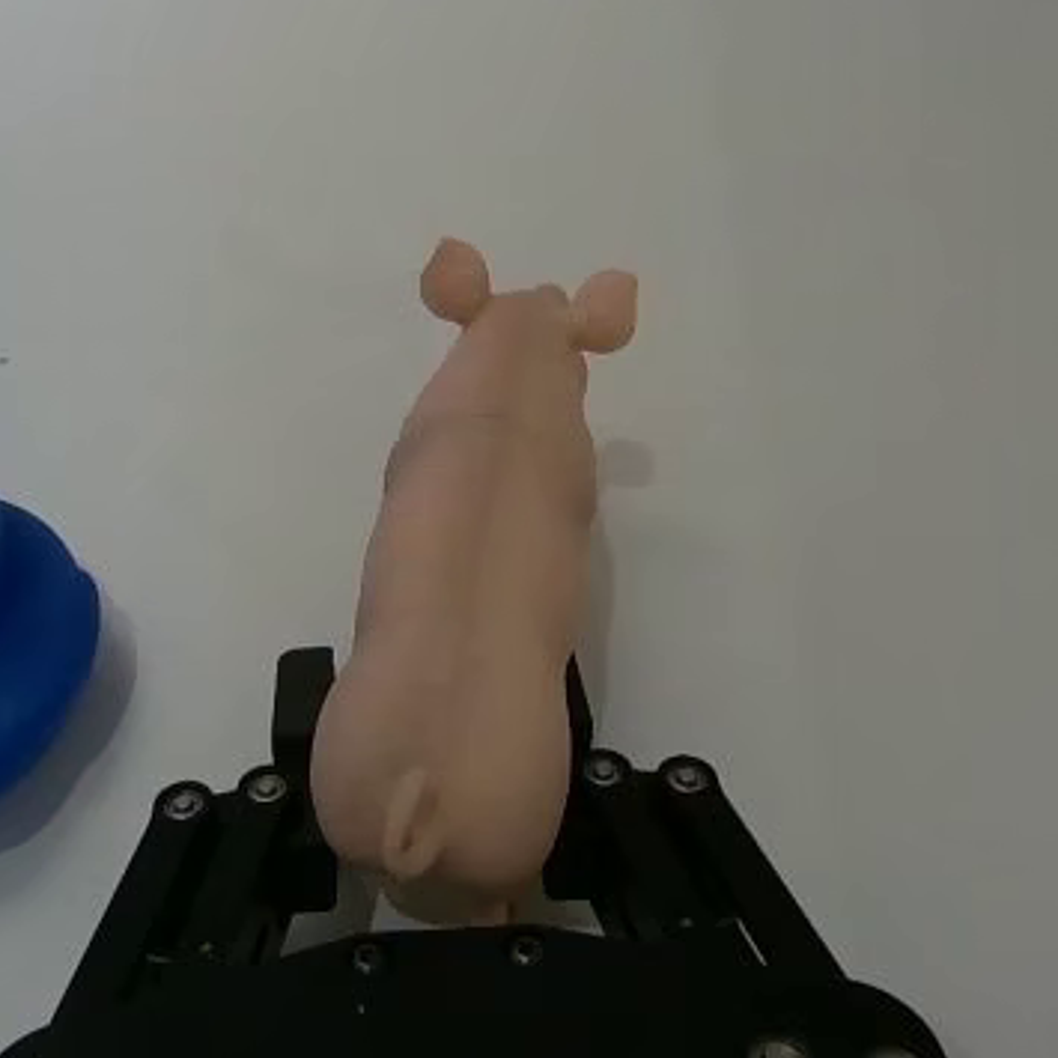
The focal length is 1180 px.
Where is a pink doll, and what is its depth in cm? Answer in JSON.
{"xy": [490, 517], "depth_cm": 15.1}
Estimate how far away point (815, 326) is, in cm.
22.4
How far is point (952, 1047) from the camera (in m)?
0.154
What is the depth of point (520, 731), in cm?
13.9
